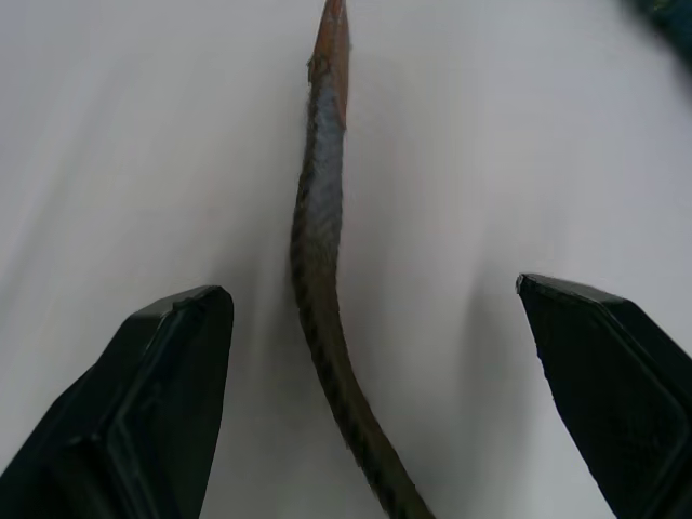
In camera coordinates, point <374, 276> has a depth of 129 mm.
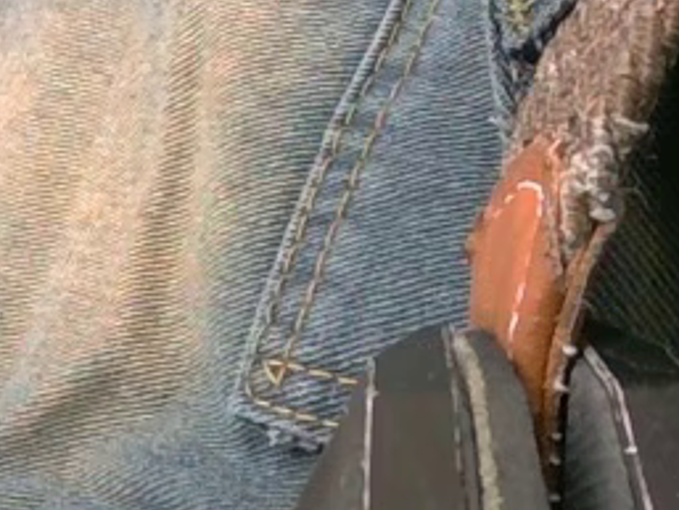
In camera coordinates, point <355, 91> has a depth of 136 mm.
